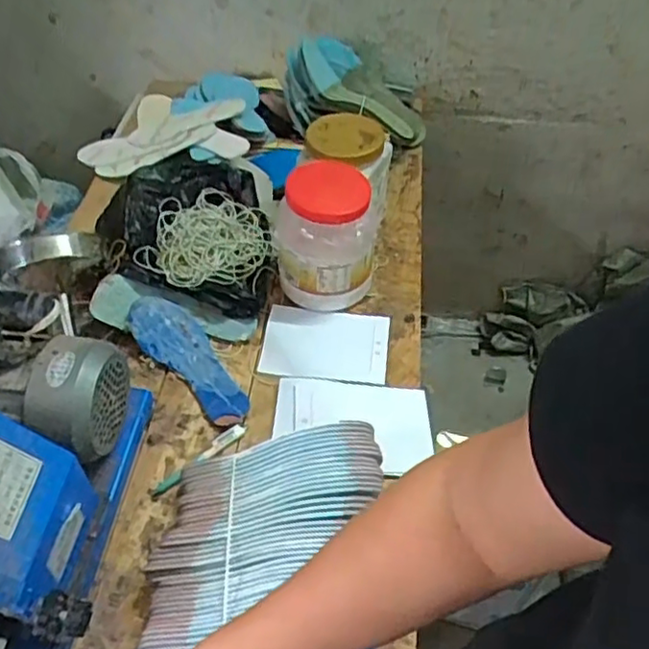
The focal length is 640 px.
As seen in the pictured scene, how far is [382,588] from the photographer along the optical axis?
1.314 feet

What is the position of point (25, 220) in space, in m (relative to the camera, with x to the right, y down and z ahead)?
(-0.578, -0.201, 1.246)

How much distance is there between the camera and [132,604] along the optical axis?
0.694m

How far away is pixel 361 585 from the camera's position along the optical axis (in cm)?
40.3

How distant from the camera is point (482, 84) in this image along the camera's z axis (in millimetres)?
1340

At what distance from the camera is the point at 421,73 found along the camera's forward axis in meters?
1.304

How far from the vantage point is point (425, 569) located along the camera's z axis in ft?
1.290

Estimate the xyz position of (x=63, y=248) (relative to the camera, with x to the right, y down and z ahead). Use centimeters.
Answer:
(-36.1, -10.6, 89.2)

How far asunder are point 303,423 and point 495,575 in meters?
0.465

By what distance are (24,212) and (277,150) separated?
1.675 feet

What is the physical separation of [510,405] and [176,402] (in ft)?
3.623

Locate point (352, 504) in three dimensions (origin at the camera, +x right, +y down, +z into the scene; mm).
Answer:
(31, 195, 699)

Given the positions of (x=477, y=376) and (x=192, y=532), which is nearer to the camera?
(x=192, y=532)

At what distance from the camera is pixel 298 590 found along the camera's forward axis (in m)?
0.420

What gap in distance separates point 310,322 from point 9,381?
0.419m

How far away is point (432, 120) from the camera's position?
1.407m

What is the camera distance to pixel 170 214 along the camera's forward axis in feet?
3.282

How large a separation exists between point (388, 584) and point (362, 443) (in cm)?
34.5

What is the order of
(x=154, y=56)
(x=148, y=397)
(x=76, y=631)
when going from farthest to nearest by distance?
1. (x=154, y=56)
2. (x=148, y=397)
3. (x=76, y=631)

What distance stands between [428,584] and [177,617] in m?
0.338

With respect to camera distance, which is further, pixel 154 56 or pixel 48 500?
pixel 154 56

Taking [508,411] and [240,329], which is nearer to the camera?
[240,329]

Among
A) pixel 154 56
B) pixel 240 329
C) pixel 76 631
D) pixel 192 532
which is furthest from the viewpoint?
pixel 154 56
